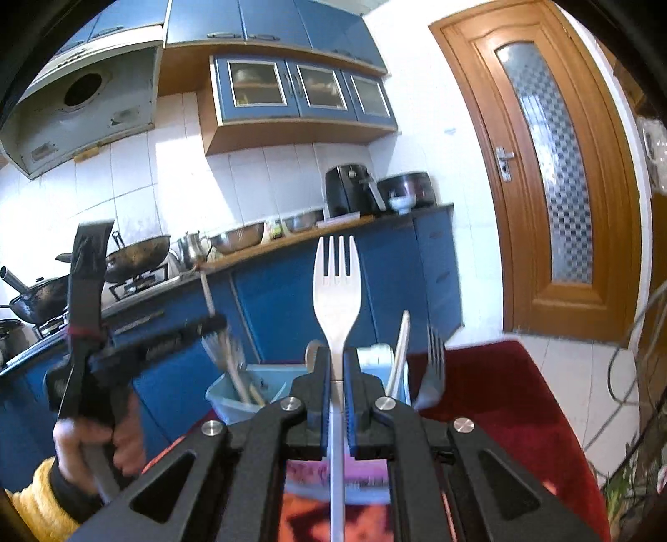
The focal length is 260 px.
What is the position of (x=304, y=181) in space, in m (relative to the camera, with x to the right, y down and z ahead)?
(-0.167, -0.614, 1.358)

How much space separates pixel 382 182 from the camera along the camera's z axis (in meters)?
1.329

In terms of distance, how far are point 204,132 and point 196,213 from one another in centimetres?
40.9

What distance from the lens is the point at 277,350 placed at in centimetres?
76.2

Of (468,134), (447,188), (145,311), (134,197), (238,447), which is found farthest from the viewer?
(447,188)

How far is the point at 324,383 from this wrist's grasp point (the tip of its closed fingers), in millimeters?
34

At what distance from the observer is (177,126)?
89.1cm

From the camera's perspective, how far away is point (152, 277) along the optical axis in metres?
0.736

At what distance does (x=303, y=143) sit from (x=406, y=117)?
26.74 inches

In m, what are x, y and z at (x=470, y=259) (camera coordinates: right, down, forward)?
(0.813, -0.178, 1.376)

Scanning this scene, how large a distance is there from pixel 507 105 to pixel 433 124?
0.484 meters

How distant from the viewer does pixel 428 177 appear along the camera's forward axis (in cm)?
128.5

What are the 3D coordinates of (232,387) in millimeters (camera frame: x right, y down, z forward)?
(-114, 109, 255)

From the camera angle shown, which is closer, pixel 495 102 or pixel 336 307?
pixel 336 307

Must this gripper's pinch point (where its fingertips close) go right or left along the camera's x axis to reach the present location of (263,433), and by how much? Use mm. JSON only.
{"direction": "left", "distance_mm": 22}

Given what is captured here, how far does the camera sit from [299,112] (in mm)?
953

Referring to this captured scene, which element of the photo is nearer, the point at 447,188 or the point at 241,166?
the point at 241,166

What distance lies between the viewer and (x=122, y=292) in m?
0.682

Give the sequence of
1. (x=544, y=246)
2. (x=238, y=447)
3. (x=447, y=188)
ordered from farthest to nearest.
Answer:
(x=447, y=188)
(x=544, y=246)
(x=238, y=447)

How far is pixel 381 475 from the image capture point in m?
0.180

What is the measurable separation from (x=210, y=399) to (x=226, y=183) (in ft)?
3.784

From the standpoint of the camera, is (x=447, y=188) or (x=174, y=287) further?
(x=447, y=188)

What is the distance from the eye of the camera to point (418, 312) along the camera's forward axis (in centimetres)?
120.6

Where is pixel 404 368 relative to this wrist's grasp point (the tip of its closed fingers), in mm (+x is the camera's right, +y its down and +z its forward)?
(58, 30, 74)

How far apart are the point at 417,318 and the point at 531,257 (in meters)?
0.728

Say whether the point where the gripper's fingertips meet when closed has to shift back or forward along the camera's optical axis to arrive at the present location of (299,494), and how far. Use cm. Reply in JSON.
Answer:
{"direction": "forward", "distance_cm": 8.8}

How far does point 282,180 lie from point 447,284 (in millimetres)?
1091
